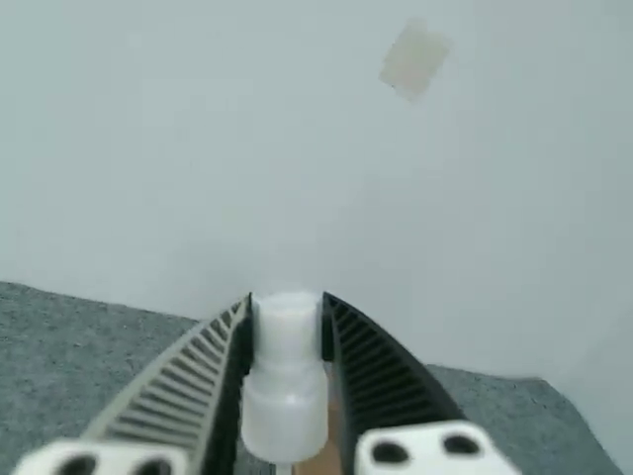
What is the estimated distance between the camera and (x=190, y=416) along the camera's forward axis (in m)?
0.081

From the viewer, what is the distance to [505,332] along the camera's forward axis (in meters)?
0.692

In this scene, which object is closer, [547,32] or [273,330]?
[273,330]

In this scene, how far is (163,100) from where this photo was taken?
43.1 cm

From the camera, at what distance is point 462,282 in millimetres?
620

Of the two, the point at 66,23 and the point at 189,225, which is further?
the point at 189,225

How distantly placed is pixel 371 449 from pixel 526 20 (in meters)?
0.489

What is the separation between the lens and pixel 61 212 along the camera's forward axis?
477 millimetres

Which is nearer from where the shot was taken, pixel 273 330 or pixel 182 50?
pixel 273 330

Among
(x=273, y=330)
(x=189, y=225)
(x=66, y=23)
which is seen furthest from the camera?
(x=189, y=225)

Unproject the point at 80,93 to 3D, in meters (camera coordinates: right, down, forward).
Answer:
(-0.217, -0.137, 0.416)

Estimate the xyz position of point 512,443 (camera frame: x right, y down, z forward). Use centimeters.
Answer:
(26.2, 26.8, 59.3)

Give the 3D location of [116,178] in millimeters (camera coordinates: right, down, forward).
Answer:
(-207, -65, 466)

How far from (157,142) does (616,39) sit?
488 millimetres

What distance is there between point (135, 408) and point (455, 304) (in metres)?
0.609

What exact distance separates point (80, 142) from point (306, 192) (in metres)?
0.234

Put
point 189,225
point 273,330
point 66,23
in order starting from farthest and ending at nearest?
1. point 189,225
2. point 66,23
3. point 273,330

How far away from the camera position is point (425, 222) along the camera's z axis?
555mm

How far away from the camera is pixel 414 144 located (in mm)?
496

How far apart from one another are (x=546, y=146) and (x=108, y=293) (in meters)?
0.546

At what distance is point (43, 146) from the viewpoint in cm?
43.7

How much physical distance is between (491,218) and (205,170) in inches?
13.93

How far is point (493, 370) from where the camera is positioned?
2.434 feet
